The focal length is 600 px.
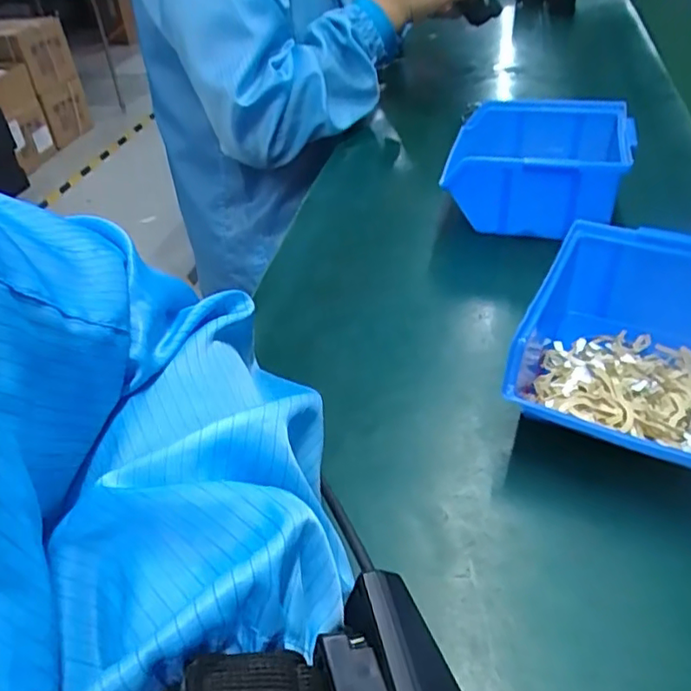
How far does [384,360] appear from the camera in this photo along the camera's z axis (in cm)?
36.6

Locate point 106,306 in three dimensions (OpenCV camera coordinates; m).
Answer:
(-0.092, -0.015, 0.231)

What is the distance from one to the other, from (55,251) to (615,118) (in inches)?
15.94

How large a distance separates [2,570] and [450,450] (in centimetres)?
21.7

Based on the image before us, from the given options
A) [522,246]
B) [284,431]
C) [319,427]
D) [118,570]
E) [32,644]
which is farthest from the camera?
[522,246]

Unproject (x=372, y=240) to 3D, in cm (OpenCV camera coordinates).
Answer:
(2.2, -8.3, 47.4)

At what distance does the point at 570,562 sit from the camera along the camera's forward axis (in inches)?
10.63

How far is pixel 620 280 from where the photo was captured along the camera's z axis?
34.9 cm

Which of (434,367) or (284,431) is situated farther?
(434,367)

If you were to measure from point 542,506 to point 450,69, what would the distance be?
0.550 metres

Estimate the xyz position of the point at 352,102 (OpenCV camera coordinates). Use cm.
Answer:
(0.6, -22.8, 56.1)

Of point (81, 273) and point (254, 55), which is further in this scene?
point (254, 55)

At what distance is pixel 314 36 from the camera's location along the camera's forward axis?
518 millimetres

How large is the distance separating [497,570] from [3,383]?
21.4 cm

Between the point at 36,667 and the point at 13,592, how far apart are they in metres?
0.024

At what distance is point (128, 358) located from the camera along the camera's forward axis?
0.792 ft

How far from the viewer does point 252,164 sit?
0.600 m

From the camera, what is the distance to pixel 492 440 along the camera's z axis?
32.0 centimetres

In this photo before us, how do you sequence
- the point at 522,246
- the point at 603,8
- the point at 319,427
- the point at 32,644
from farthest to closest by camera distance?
the point at 603,8 > the point at 522,246 > the point at 319,427 > the point at 32,644

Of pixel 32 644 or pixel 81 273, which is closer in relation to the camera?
pixel 32 644

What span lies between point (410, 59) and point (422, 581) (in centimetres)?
62.9

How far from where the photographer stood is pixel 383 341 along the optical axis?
0.378 metres

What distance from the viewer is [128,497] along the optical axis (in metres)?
0.193
